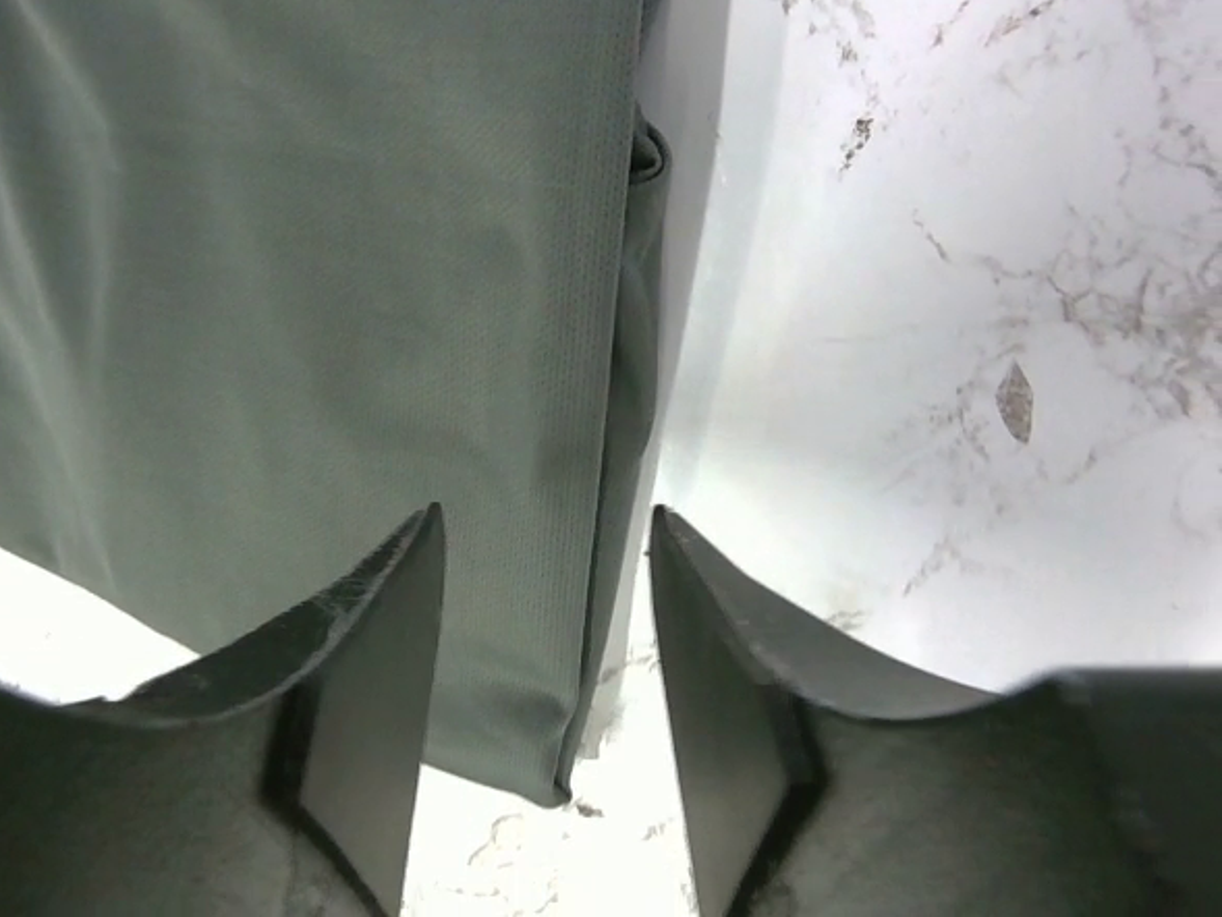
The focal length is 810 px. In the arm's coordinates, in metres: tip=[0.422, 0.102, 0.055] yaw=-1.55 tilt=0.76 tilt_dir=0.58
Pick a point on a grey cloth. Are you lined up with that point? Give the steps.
Grey cloth: pixel (301, 241)
Spot straight below the gripper: (599, 493)
Error right in the image ≈ -0.073 m
Error up in the image ≈ 0.052 m
Image right, in the arm's axes = (cos(yaw), sin(yaw)) = (cos(-1.55), sin(-1.55)) = (0.021, -1.000)
Image up, in the arm's axes = (-sin(yaw), cos(yaw)) = (1.000, 0.021)
Move = error right · image right + error up · image up = -0.073 · (0.021, -1.000) + 0.052 · (1.000, 0.021) = (0.050, 0.074) m
Goal = tip + move = (0.422, 0.102) + (0.050, 0.074) = (0.472, 0.176) m
Distance to move = √(0.050² + 0.074²) = 0.089 m
Lined up (within 0.02 m)? 0.089 ≥ 0.02, so no
